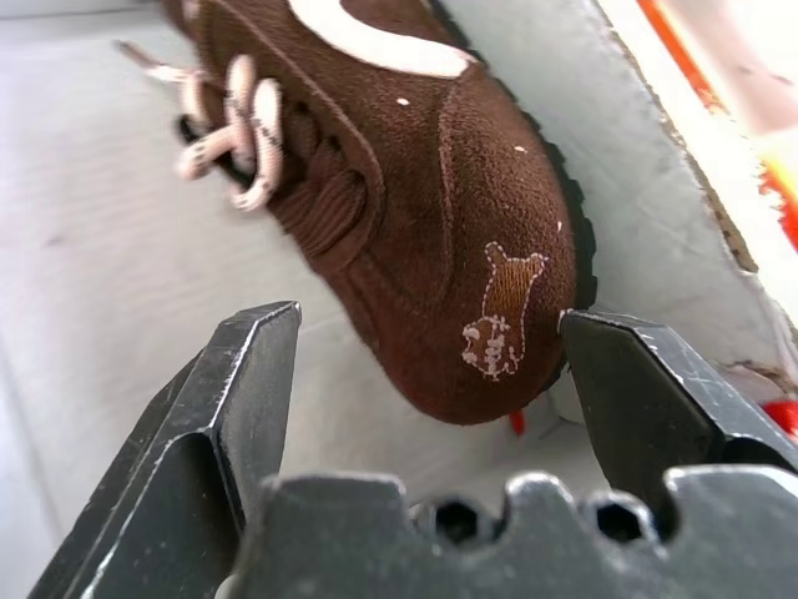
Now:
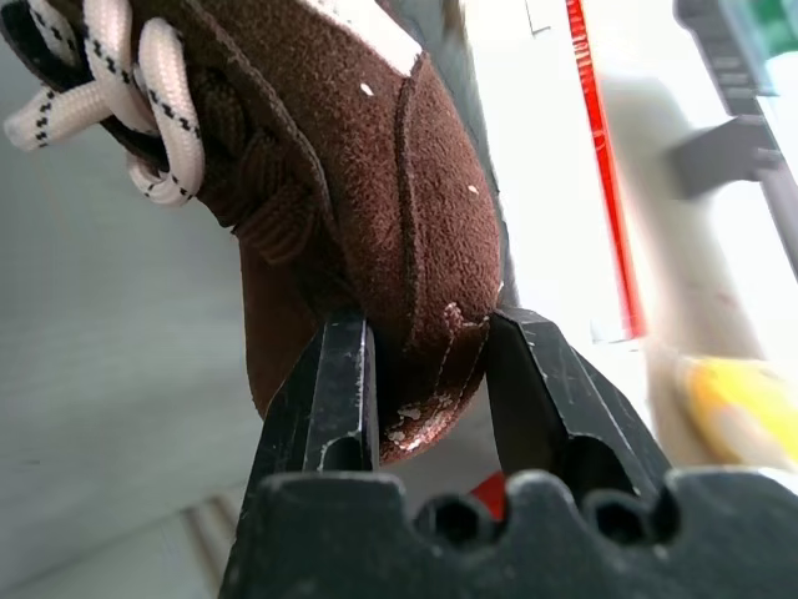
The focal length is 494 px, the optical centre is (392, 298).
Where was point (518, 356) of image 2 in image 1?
on the gripper
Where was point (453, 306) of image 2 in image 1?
moved
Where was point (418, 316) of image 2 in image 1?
moved
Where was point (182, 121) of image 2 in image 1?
moved
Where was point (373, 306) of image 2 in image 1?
moved
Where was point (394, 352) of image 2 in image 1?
moved
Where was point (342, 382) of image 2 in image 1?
on the gripper
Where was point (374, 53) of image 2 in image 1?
moved
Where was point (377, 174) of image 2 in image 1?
moved
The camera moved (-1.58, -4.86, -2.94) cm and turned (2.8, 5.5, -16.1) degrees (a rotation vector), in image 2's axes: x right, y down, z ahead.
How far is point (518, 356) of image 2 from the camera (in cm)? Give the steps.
In image 1: it moves with the camera, so can't triangulate
Depth ≈ 8.0 cm
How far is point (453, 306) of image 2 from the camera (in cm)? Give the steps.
In image 1: it moved, so can't triangulate
Depth ≈ 8.7 cm
